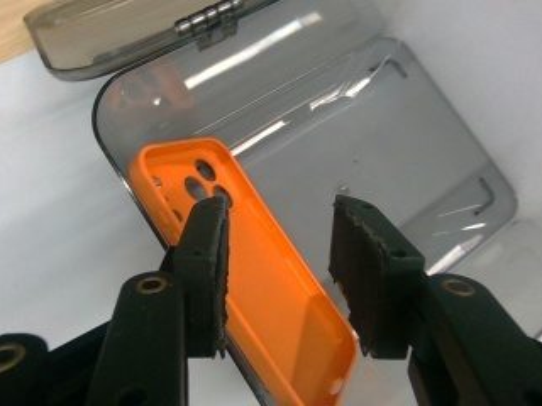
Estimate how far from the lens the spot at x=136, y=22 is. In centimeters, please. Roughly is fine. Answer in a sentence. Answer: From the lens, the spot at x=136, y=22 is about 24 cm away.
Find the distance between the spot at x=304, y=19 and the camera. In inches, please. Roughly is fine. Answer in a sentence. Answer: Seen from the camera, the spot at x=304, y=19 lies at a depth of 11 in.
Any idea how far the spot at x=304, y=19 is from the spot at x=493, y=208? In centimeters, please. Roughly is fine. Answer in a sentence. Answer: The actual distance between the spot at x=304, y=19 and the spot at x=493, y=208 is close to 19 cm.
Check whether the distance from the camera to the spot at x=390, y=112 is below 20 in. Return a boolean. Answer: True
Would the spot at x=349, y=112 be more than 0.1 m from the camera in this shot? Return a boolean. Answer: True
